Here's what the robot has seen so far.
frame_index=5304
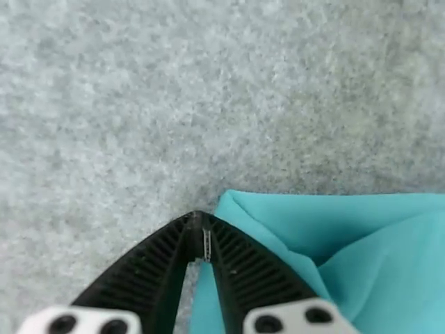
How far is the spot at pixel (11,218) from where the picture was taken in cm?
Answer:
12.1
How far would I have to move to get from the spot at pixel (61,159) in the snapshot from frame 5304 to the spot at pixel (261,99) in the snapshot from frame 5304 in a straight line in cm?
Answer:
7.9
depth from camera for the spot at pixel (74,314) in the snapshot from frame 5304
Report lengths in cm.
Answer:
7.5
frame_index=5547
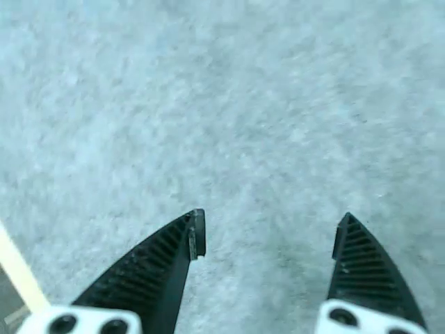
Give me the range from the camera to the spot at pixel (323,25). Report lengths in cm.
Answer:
19.2
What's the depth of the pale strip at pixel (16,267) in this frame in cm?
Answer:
19.8
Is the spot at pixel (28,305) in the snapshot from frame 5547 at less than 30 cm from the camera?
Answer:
yes
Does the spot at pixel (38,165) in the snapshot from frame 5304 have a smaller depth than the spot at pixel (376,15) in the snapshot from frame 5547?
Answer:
yes
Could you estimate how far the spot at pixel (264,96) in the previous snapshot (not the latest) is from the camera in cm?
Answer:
12.1
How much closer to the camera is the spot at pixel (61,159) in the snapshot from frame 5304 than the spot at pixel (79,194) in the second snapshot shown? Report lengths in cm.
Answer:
7.8
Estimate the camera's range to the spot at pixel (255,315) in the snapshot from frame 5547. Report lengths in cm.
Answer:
18.7
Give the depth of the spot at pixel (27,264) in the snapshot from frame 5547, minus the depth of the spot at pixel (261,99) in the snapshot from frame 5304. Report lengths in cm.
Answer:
7.6
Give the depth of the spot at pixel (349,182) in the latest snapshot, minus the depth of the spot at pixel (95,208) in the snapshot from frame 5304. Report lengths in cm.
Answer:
6.3
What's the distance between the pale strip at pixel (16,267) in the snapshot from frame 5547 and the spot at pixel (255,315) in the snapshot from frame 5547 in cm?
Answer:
15.1
